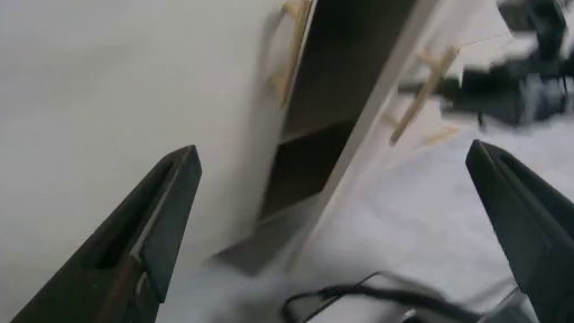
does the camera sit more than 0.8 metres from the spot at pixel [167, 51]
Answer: no
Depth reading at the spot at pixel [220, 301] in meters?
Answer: I'd estimate 0.797 metres.
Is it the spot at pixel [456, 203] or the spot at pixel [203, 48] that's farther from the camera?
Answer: I think the spot at pixel [456, 203].
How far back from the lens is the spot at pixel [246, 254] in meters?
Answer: 0.866 metres.
